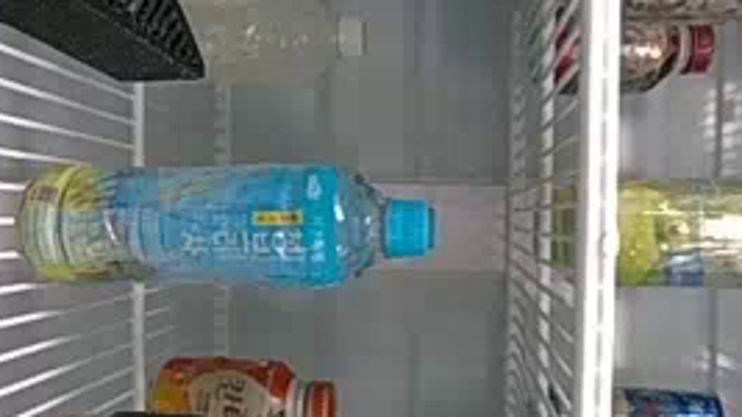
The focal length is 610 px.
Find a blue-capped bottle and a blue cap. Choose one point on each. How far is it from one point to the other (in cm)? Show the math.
Blue-capped bottle: pixel (259, 223), depth ≈ 29.8 cm
Blue cap: pixel (407, 237), depth ≈ 31.3 cm
Offset across the image ≈ 7.2 cm
Depth offset = 31.3 - 29.8 = 1.5 cm
Straight-line distance = sqrt(offset across the image^2 + depth offset^2) = sqrt(7.2^2 + 1.5^2) = 7.4 cm
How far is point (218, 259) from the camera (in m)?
0.30
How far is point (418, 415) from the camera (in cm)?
60.2
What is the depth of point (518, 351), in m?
0.54
